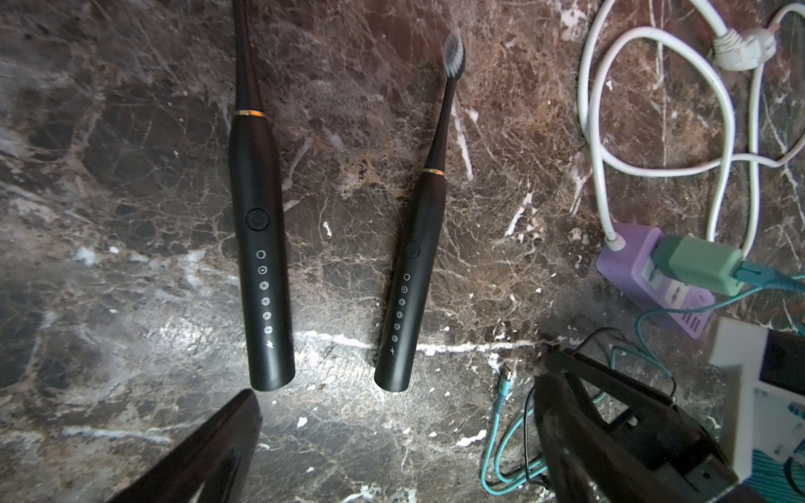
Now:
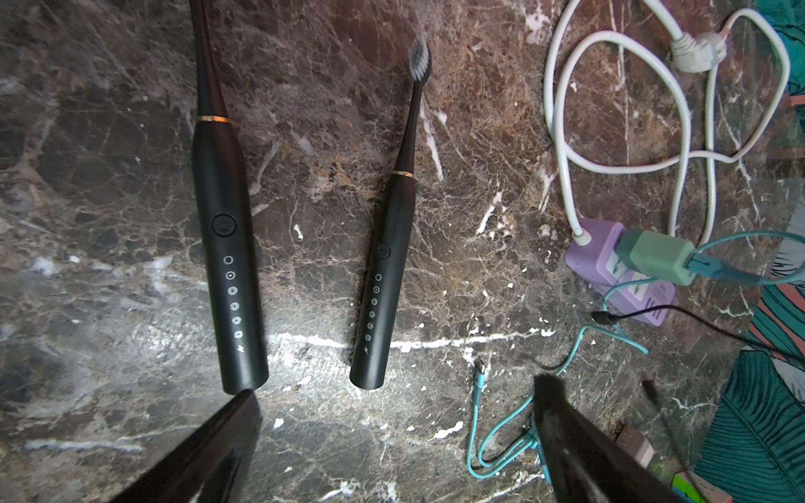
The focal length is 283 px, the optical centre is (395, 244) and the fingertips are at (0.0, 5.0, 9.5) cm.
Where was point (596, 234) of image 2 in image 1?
[631, 239]
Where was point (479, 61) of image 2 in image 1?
[512, 58]
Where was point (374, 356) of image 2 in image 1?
[400, 358]
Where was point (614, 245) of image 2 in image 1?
[651, 251]
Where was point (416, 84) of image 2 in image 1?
[449, 81]
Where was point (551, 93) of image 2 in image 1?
[586, 91]
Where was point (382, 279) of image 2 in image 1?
[410, 279]
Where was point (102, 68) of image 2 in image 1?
[146, 63]
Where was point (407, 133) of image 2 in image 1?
[439, 131]
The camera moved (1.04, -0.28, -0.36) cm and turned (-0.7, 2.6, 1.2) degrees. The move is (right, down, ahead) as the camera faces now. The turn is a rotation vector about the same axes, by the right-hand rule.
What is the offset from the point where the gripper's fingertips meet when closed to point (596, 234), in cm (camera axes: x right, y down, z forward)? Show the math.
In image 1: (631, 239)
Lens distortion: small
Corrected for the turn = (631, 239) rotated by (0.7, -2.6, -1.2) degrees = (610, 231)
Parallax in x = 610 - 596 = 14 px
Pixels from centre = 610 - 395 = 215 px
Depth = (focal length × move right - pixels from centre × move ahead) / parallax = (283 × 1.04 - 215 × (-0.36)) / 14 = (294.32 - (-77.4)) / 14 = 371.72 / 14 = 26.6 cm
Right of the camera = (x - centre x) × depth / focal length = (596 - 395) × 26.6 / 283 = 18.9 cm
Down from the camera = (y - centre y) × depth / focal length = (234 - 244) × 26.6 / 283 = -0.9 cm
Offset = (right, down, depth) - fingertips = (18.9, -0.9, 26.6) - (0.0, 5.0, 9.5) = (18.9, -5.9, 17.1) cm
Between the fingers? no
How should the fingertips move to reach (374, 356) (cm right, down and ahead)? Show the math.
In image 1: (400, 358)
Lens distortion: small
Corrected for the turn = (400, 358) rotated by (0.7, -2.6, -1.2) degrees = (390, 354)
Parallax in x = 390 - 374 = 16 px
Pixels from centre = 390 - 395 = -5 px
Depth = (focal length × move right - pixels from centre × move ahead) / parallax = (283 × 1.04 - (-5) × (-0.36)) / 16 = (294.32 - 1.8) / 16 = 292.52 / 16 = 18.3 cm
Right of the camera ≈ -1.4 cm
Down from the camera ≈ 6.8 cm
Offset = (right, down, depth) - fingertips = (-1.4, 6.8, 18.3) - (0.0, 5.0, 9.5) = (-1.4, 1.8, 8.8) cm
Between the fingers? no
